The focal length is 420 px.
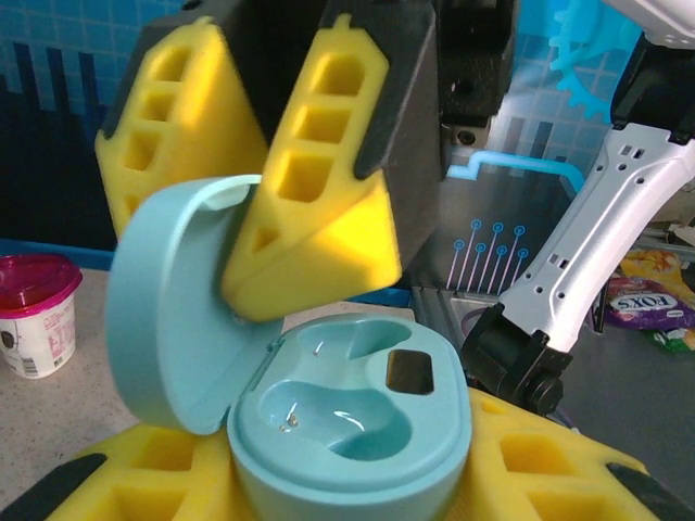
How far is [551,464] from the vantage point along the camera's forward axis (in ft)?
0.216

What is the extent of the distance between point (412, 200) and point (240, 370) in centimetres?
5.0

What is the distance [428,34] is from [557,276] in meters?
0.327

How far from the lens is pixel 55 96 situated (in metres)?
0.602

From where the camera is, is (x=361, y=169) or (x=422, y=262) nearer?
(x=361, y=169)

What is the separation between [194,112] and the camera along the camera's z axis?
98 mm

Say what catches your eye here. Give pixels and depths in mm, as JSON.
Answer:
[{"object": "open charging case", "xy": [353, 482], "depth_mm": 55}]

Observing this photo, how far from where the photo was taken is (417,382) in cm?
7.5

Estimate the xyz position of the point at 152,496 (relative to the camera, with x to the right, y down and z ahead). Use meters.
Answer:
(-0.027, 0.032, 0.057)

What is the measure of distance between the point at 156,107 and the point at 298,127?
42mm

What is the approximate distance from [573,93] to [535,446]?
0.655 m

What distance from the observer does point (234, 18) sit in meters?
0.106

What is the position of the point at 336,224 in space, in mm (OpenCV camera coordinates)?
(-2, -7, 77)

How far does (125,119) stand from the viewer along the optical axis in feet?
0.330

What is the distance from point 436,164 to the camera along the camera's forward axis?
106 millimetres

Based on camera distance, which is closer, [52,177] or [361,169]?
[361,169]

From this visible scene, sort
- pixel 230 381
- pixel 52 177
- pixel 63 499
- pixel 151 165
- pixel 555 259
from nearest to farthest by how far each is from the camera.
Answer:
pixel 63 499 < pixel 230 381 < pixel 151 165 < pixel 555 259 < pixel 52 177

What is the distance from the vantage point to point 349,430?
69mm
